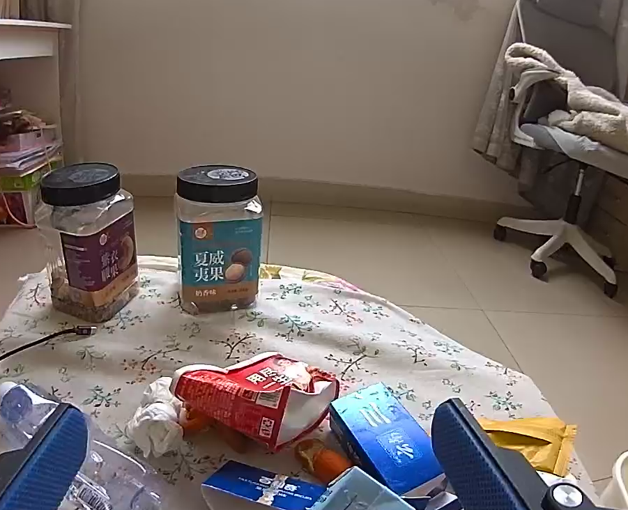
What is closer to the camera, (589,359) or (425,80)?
(589,359)

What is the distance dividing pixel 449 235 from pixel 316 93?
739 mm

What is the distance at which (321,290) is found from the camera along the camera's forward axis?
0.565 m

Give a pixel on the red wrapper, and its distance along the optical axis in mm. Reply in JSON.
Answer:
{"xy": [261, 395], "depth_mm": 283}

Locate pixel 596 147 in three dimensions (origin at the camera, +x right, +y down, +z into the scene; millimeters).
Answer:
(884, -346, 1096)

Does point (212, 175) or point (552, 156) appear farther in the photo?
point (552, 156)

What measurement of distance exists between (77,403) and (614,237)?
6.492 feet

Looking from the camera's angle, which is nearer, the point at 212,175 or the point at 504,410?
the point at 504,410

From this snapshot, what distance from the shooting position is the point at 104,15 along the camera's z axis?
4.352 feet

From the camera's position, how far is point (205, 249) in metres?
0.457

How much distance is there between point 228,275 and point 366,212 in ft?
4.273

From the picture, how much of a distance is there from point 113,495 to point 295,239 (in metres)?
1.187

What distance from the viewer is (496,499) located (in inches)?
2.99

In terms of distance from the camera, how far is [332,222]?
62.01 inches

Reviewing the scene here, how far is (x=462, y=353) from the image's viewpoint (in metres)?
0.501

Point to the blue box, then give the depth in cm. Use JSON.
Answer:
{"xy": [383, 439], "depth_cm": 29.8}

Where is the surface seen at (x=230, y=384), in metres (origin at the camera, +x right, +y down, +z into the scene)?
(-0.058, 0.092, 0.290)

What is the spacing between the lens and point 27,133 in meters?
1.208

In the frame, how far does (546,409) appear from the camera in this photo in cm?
39.5
